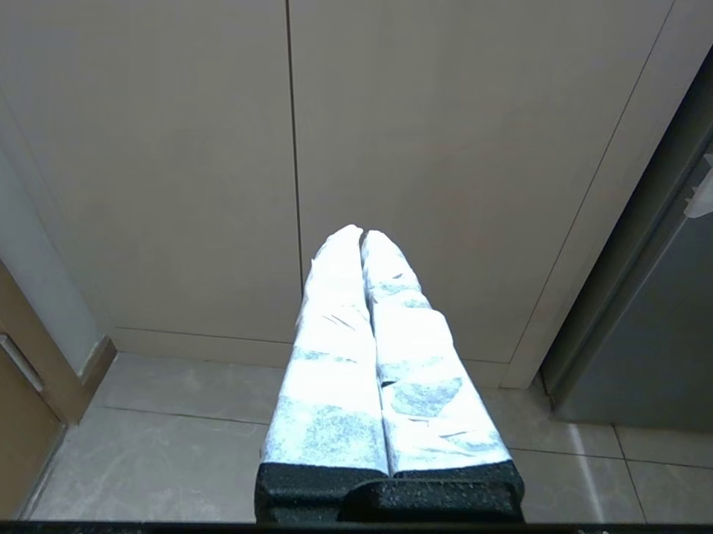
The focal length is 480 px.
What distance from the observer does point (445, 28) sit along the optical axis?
2.087 feet

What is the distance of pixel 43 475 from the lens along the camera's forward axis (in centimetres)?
98.2

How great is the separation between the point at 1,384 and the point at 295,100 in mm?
761

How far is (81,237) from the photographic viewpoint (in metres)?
0.946

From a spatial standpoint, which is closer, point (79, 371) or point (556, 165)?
point (556, 165)

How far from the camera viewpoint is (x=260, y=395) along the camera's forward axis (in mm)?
1161

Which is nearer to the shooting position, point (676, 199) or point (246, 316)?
point (676, 199)

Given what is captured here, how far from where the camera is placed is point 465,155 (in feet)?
2.497

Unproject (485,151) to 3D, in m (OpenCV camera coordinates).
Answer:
(0.194, -0.175, 0.753)

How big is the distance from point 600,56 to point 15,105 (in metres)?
0.878

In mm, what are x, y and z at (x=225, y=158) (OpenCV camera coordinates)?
(-221, -182, 795)

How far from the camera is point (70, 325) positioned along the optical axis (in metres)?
1.041

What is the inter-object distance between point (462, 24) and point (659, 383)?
77.8 cm

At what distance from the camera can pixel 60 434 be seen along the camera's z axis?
104.4 centimetres

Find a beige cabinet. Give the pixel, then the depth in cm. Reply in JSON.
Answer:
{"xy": [175, 147], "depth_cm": 78.5}

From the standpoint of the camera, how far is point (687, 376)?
3.112ft

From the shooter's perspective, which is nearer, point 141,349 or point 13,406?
point 13,406

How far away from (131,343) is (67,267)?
27.7 cm
